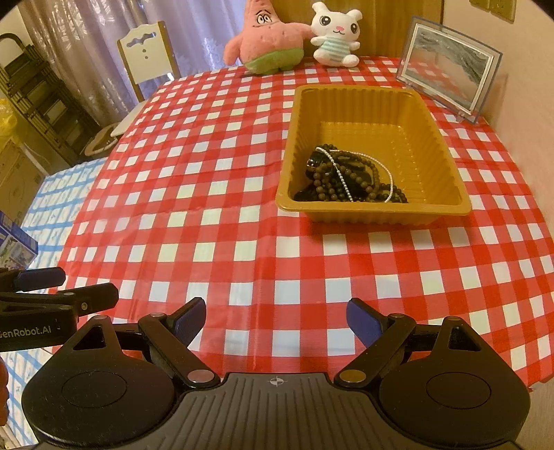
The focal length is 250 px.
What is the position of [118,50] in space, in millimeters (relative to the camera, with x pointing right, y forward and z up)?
(-1008, 1082, 1215)

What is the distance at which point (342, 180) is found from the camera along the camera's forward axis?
10.87 inches

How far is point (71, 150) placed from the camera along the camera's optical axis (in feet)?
4.96

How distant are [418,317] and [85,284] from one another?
44.4cm

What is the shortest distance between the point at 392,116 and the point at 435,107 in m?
0.14

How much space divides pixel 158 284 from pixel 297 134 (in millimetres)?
257

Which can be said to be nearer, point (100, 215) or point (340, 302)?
point (340, 302)

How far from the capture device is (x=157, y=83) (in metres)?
1.38

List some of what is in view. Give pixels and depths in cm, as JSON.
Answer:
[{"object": "white plush rabbit", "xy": [334, 35], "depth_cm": 45.1}, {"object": "pink plush star", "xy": [267, 38], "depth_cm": 45.3}]

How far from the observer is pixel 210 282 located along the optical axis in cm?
28.9

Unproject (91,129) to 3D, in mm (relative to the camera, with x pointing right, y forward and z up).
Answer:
(-1612, 1678, 955)

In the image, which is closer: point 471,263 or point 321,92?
point 471,263

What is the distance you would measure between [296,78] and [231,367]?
0.58 metres

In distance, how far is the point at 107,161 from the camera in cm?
46.5

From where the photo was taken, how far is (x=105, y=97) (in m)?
1.45

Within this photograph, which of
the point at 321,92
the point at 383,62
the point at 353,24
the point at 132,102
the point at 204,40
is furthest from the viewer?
the point at 132,102

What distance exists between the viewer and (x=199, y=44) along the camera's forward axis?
1180mm

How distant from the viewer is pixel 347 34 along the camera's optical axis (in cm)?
44.8
